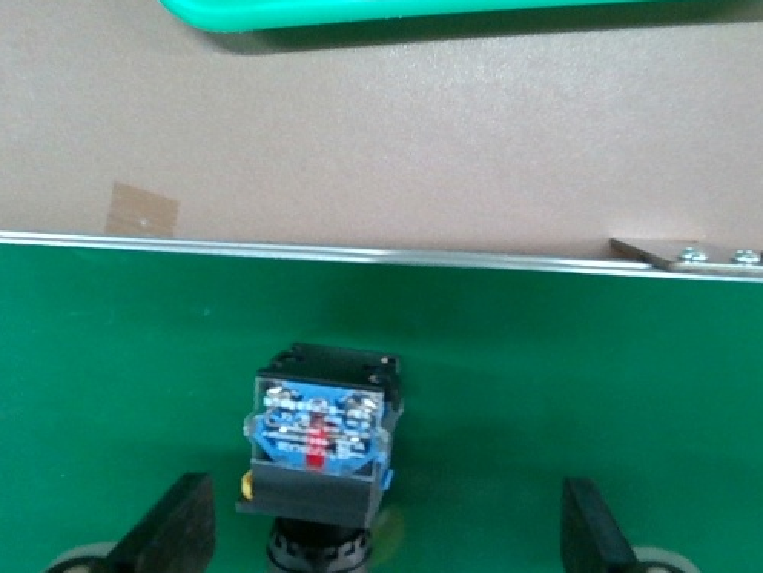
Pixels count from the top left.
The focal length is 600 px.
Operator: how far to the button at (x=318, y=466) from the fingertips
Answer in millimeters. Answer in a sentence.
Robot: Right now, the button at (x=318, y=466) is 29 mm from the gripper tips.
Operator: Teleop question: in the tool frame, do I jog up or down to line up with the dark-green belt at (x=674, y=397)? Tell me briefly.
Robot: Move the gripper up.
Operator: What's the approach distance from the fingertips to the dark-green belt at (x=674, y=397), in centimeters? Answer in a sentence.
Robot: Along the tool axis, the dark-green belt at (x=674, y=397) sits beyond the tool tip by 0.6 cm.
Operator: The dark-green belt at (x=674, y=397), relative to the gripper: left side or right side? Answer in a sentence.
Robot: The dark-green belt at (x=674, y=397) is positioned to the gripper's right.
